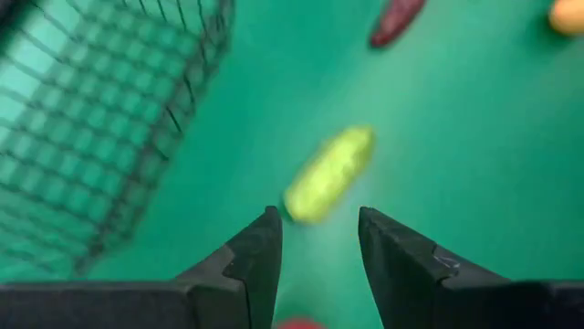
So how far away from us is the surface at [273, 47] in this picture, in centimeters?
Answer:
around 33.2 cm
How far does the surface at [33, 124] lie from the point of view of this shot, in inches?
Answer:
around 11.5 in
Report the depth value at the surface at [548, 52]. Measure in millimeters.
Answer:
around 366 mm
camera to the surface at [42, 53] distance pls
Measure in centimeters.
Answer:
around 30.5 cm
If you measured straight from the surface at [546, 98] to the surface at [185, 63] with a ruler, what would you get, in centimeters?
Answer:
around 42.5 cm
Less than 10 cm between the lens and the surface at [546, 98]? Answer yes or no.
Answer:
no
